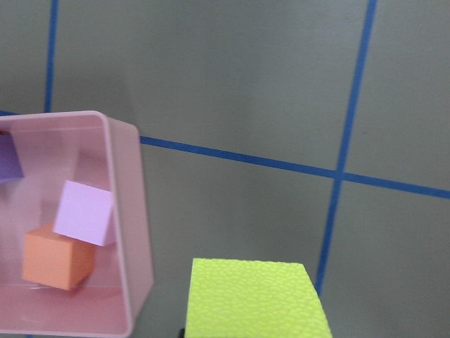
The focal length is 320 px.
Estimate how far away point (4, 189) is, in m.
0.461
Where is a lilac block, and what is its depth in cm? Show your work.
Location: (85, 211)
Opposite edges: (82, 240), (96, 188)
Size in the image = √((96 - 82)² + (240 - 188)²) = 54 px
Actual size ≈ 6.5 cm
Distance from the camera = focal length × actual size / size in the image = 320 × 6.5 / 54 = 38.5 cm
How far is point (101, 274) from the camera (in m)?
0.455
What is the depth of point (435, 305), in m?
0.403
